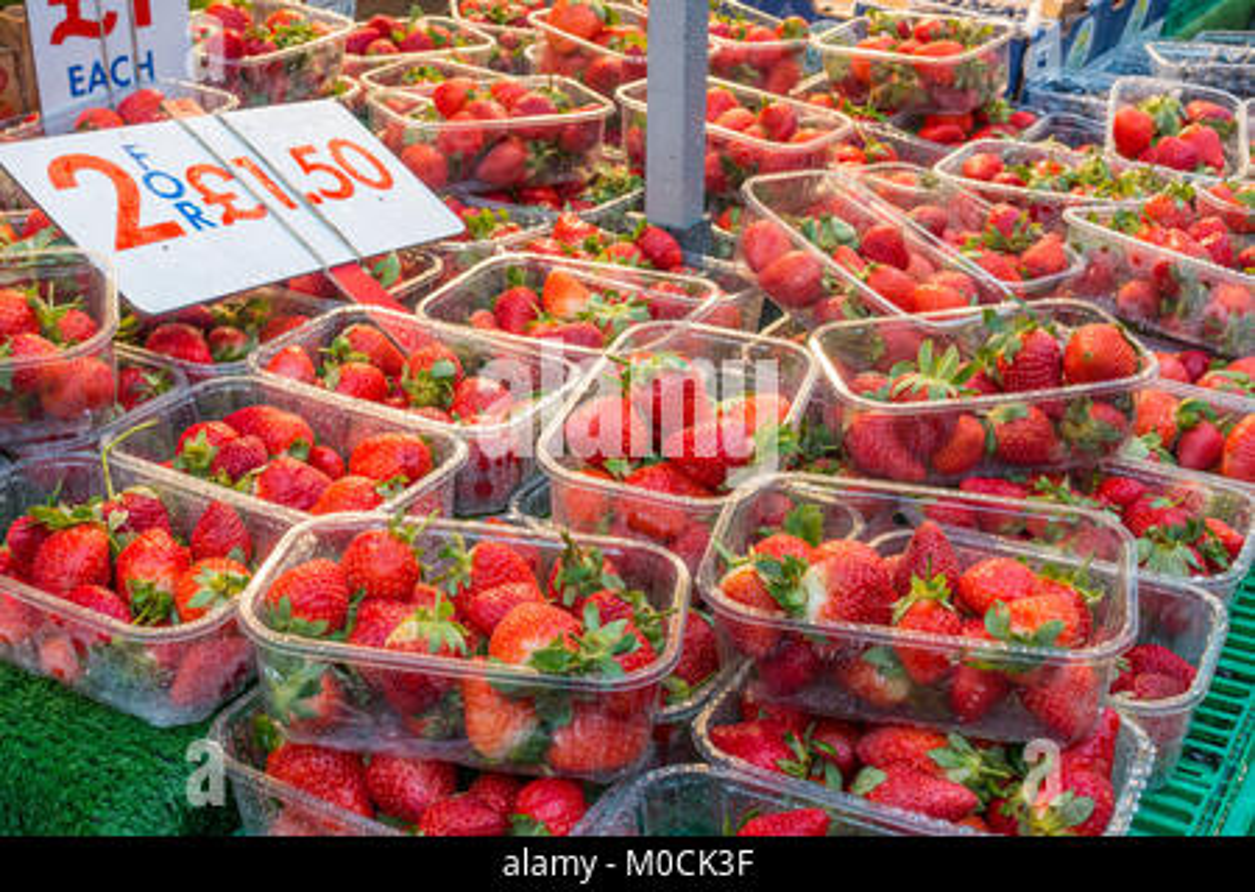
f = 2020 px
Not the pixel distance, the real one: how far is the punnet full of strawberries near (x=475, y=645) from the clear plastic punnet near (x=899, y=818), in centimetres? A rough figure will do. 18 cm.
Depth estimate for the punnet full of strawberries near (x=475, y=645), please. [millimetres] 808 mm.
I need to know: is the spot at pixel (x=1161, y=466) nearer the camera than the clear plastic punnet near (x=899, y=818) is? No.
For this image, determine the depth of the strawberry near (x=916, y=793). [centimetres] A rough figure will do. 79 cm.
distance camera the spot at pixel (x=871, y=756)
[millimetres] 812 mm.
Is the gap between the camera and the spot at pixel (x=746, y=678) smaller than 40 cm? No.
